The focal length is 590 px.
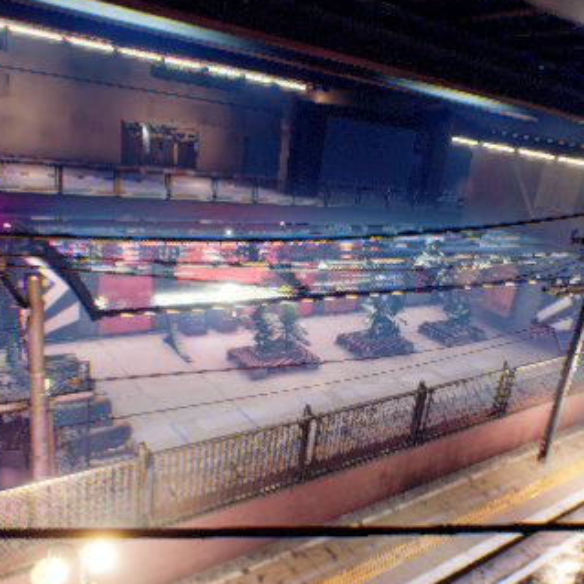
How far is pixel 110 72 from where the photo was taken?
48264 millimetres

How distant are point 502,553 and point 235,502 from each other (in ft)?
16.1

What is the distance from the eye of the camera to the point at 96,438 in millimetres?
21172

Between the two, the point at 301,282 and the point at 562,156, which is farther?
the point at 562,156

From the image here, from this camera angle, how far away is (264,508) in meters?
8.87

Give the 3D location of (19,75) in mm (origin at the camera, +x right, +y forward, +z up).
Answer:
(-18222, 45424, 14625)

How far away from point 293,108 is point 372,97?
9.39 m

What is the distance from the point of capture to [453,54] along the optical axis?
15.3 metres

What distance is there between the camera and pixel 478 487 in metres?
11.1

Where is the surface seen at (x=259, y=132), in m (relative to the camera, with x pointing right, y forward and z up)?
(-2.45, 56.05, 14.29)

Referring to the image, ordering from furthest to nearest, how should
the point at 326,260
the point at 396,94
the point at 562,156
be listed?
the point at 396,94, the point at 562,156, the point at 326,260

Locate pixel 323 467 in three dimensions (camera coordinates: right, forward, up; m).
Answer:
(0.55, 9.26, -2.85)

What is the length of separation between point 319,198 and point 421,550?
1558 inches

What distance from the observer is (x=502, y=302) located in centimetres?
3970

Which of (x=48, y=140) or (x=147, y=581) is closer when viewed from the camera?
(x=147, y=581)

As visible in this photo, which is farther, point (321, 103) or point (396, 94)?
point (321, 103)

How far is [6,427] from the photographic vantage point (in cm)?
989

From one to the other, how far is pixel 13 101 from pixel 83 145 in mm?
5113

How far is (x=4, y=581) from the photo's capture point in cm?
701

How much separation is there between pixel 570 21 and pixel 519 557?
11.4 m

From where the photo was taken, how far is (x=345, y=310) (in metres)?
39.9

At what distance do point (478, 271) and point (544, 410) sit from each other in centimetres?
3093

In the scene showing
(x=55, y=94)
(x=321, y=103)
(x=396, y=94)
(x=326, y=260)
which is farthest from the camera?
(x=55, y=94)
